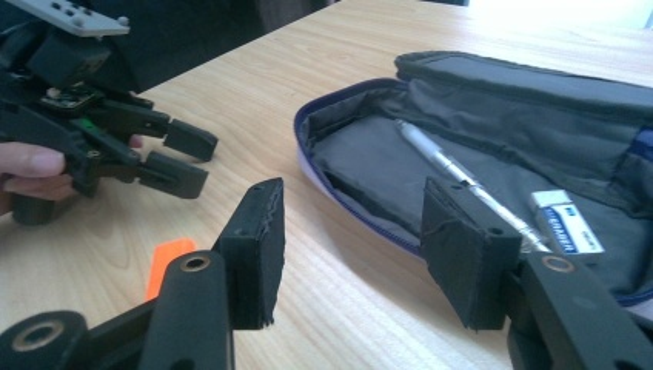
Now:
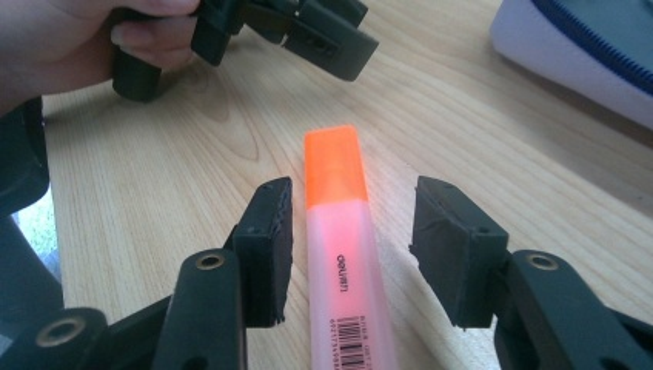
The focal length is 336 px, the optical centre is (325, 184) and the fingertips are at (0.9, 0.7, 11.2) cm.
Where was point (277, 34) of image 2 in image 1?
[130, 178]
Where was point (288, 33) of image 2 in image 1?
[138, 176]
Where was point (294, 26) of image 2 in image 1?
[141, 172]
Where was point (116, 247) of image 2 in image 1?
out of view
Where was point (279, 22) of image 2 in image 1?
[128, 171]
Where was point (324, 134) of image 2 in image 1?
[166, 246]
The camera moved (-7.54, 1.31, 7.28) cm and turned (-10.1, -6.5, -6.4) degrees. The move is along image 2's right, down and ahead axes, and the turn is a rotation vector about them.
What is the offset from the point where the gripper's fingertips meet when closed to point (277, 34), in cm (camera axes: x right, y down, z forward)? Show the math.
In image 1: (130, 178)
Lens distortion: small
Without the rotation = (130, 178) rotated by (10.1, 6.5, 6.4) degrees = (179, 101)
Parallax in x = 179 − 277 = -98 px
Pixels from centre = 179 − 325 = -146 px
Depth = (focal length × move right − pixels from centre × move ahead) ÷ parallax = (336 × (-7.54) − (-146) × 7.28) ÷ (-98) = (-2533.44 − (-1062.88)) ÷ (-98) = -1470.56 ÷ (-98) = 15.0 cm
Right of the camera = (x − centre x) × depth ÷ focal length = (277 − 325) × 15.0 ÷ 336 = -2.1 cm
Down from the camera = (y − centre y) × depth ÷ focal length = (34 − 184) × 15.0 ÷ 336 = -6.7 cm
From the fingertips = (right, down, depth) − fingertips = (-2.1, -6.7, 15.0) − (0.9, 0.7, 11.2) = (-3.0, -7.4, 3.8) cm
Between the fingers? no
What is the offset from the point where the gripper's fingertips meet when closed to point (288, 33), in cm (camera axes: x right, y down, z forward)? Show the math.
In image 1: (138, 176)
Lens distortion: small
Without the rotation = (138, 176) rotated by (10.1, 6.5, 6.4) degrees = (186, 100)
Parallax in x = 186 − 288 = -102 px
Pixels from centre = 186 − 325 = -139 px
Depth = (focal length × move right − pixels from centre × move ahead) ÷ parallax = (336 × (-7.54) − (-139) × 7.28) ÷ (-102) = (-2533.44 − (-1011.92)) ÷ (-102) = -1521.52 ÷ (-102) = 14.9 cm
Right of the camera = (x − centre x) × depth ÷ focal length = (288 − 325) × 14.9 ÷ 336 = -1.6 cm
Down from the camera = (y − centre y) × depth ÷ focal length = (33 − 184) × 14.9 ÷ 336 = -6.7 cm
From the fingertips = (right, down, depth) − fingertips = (-1.6, -6.7, 14.9) − (0.9, 0.7, 11.2) = (-2.5, -7.4, 3.7) cm
Between the fingers? no
